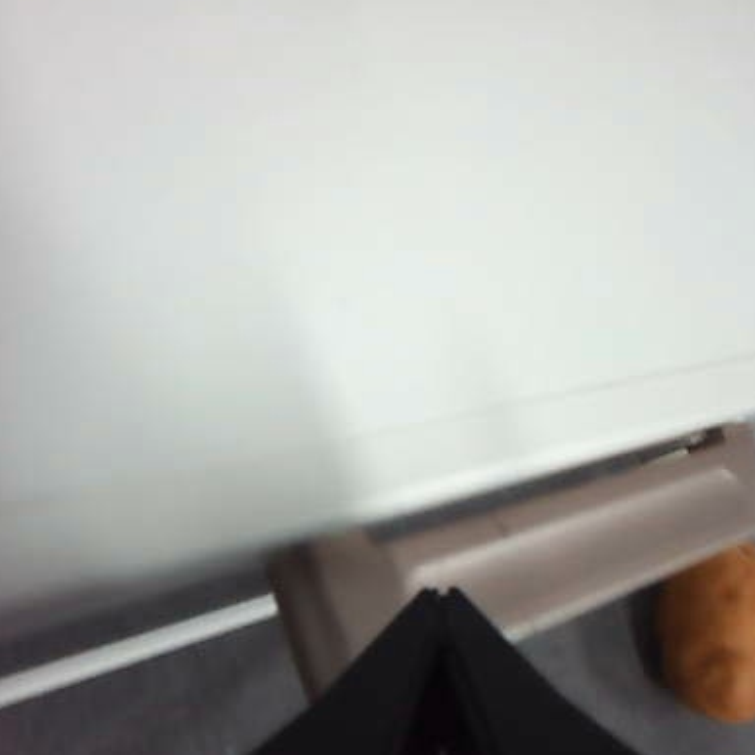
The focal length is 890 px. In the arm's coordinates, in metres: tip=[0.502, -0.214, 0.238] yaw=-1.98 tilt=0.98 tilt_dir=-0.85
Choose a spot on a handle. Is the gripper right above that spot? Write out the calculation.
Handle: pixel (581, 536)
Going straight down, the gripper lands at: (416, 665)
Error right in the picture ≈ 0.044 m
Error up in the picture ≈ 0.033 m
Picture right, in the arm's axes = (cos(yaw), sin(yaw)) = (cos(-1.98), sin(-1.98)) = (-0.398, -0.917)
Picture up, in the arm's axes = (-sin(yaw), cos(yaw)) = (0.917, -0.398)
Move = error right × picture right + error up × picture up = 0.044 × (-0.398, -0.917) + 0.033 × (0.917, -0.398) = (0.013, -0.053) m
Goal = tip + move = (0.502, -0.214) + (0.013, -0.053) = (0.515, -0.267) m
Distance to move = √(0.013² + (-0.053)²) = 0.055 m
Lined up (within 0.02 m)? 0.055 ≥ 0.02, so no
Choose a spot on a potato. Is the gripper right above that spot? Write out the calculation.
Potato: pixel (724, 634)
Going straight down, the gripper lands at: (416, 665)
Error right in the picture ≈ 0.253 m
Error up in the picture ≈ 0.079 m
Picture right, in the arm's axes = (cos(yaw), sin(yaw)) = (cos(-1.98), sin(-1.98)) = (-0.398, -0.917)
Picture up, in the arm's axes = (-sin(yaw), cos(yaw)) = (0.917, -0.398)
Move = error right × picture right + error up × picture up = 0.253 × (-0.398, -0.917) + 0.079 × (0.917, -0.398) = (-0.028, -0.263) m
Goal = tip + move = (0.502, -0.214) + (-0.028, -0.263) = (0.474, -0.477) m
Distance to move = √((-0.028)² + (-0.263)²) = 0.264 m
Lined up (within 0.02 m)? 0.264 ≥ 0.02, so no
